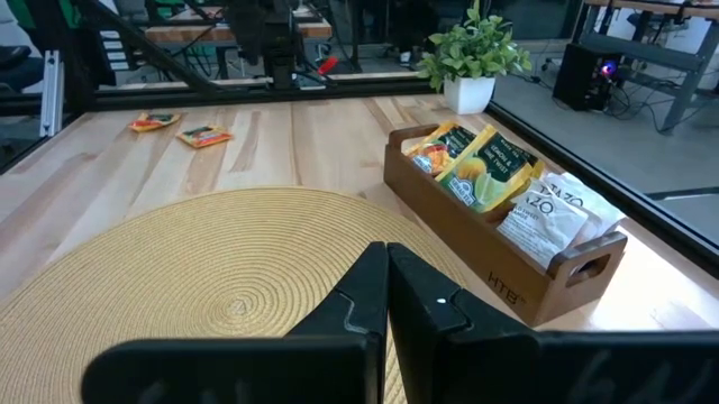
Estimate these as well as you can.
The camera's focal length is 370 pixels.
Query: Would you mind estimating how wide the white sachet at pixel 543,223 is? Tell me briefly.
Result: 2.1 inches or so.
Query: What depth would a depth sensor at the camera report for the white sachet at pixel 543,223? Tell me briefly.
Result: About 10.9 inches from the camera.
